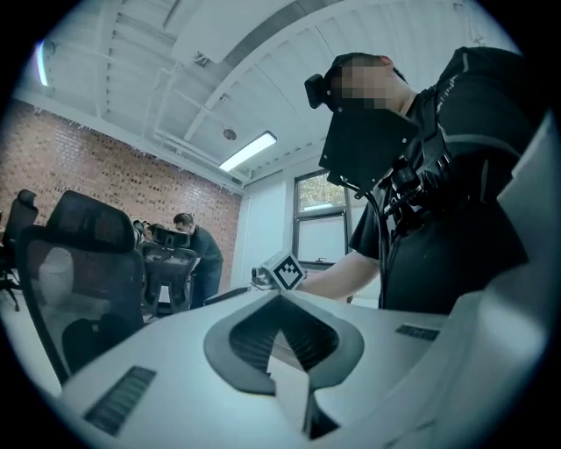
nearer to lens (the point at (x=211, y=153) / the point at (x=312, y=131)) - the point at (x=312, y=131)
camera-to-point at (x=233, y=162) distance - 10.8 ft
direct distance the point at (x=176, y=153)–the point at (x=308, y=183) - 13.5 ft
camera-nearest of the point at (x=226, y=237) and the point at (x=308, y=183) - the point at (x=308, y=183)
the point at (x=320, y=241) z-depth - 11.0 ft
